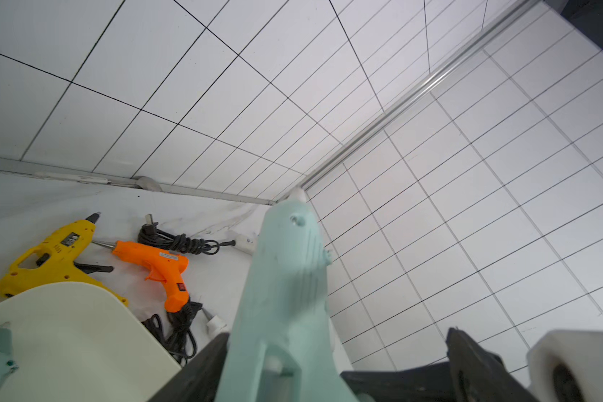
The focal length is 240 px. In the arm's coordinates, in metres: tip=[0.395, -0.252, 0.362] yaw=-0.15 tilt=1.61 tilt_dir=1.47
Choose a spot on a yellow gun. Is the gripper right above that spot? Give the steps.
Yellow gun: at (63, 245)
Where the gripper would land: below the image
Gap right in the image ≈ -0.149 m
Gap up in the image ≈ 0.192 m
Image right, in the arm's axes = (cos(yaw), sin(yaw)) = (cos(-0.15), sin(-0.15)) = (0.989, -0.149)
Image up, in the arm's axes = (-sin(yaw), cos(yaw)) = (0.149, 0.989)
Move = gap right × image right + gap up × image up = -0.149 × (0.989, -0.149) + 0.192 × (0.149, 0.989) = (-0.119, 0.212) m
Goal = tip + move = (0.395, -0.252) + (-0.119, 0.212) = (0.276, -0.040) m
Length of the move = √((-0.119)² + 0.212²) = 0.243 m
Lined up (within 0.02 m)? 0.243 ≥ 0.02, so no
